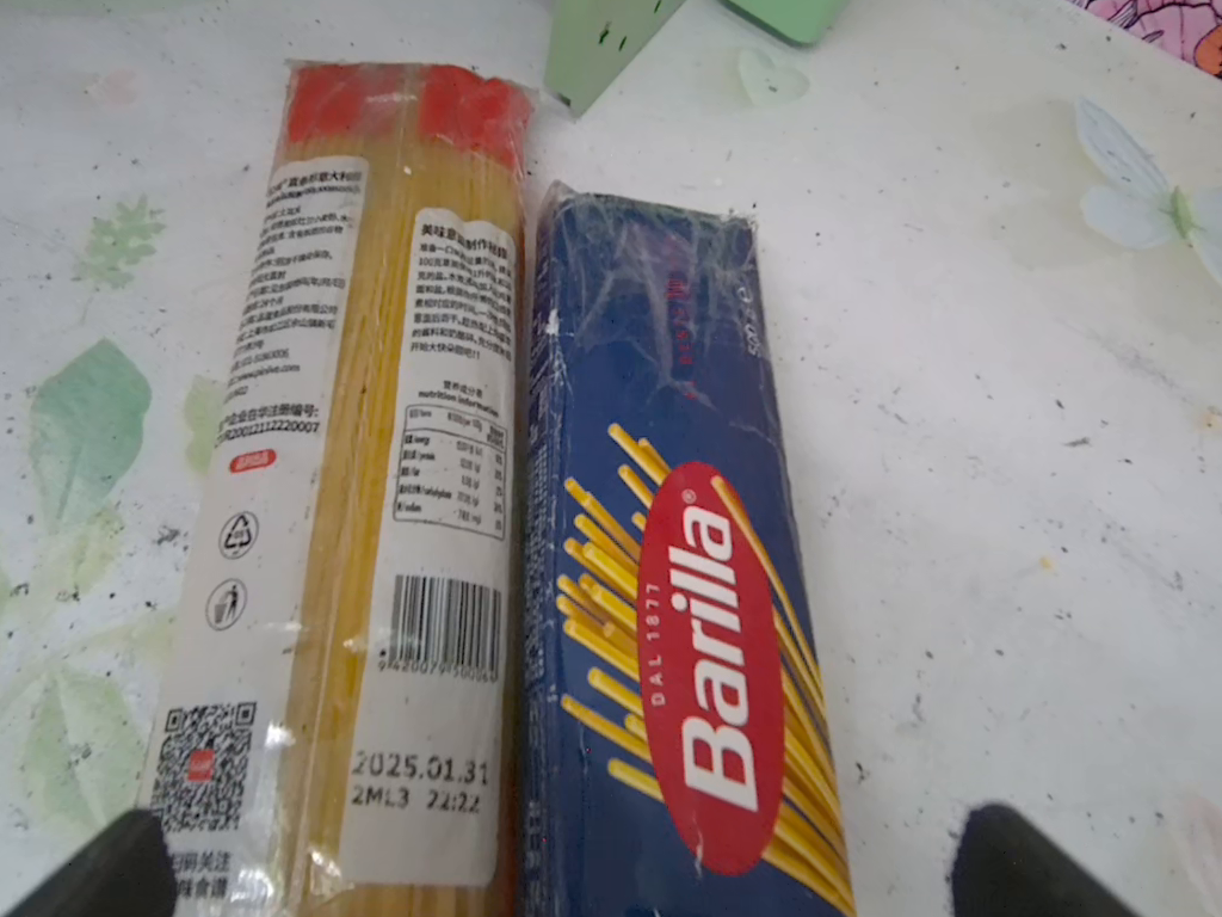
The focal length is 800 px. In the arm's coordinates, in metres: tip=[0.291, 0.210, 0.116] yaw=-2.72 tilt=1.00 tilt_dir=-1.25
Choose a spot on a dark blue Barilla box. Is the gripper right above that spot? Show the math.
Dark blue Barilla box: pixel (680, 565)
Where the gripper would land: (495, 871)
Error right in the picture ≈ 0.040 m
Error up in the picture ≈ 0.057 m
Picture right, in the arm's axes = (cos(yaw), sin(yaw)) = (cos(-2.72), sin(-2.72)) = (-0.912, -0.409)
Picture up, in the arm's axes = (-sin(yaw), cos(yaw)) = (0.409, -0.912)
Move = error right * picture right + error up * picture up = 0.040 * (-0.912, -0.409) + 0.057 * (0.409, -0.912) = (-0.013, -0.068) m
Goal = tip + move = (0.291, 0.210) + (-0.013, -0.068) = (0.278, 0.142) m
Distance to move = sqrt((-0.013)^2 + (-0.068)^2) = 0.069 m
Lined up (within 0.02 m)? 0.069 >= 0.02, so no
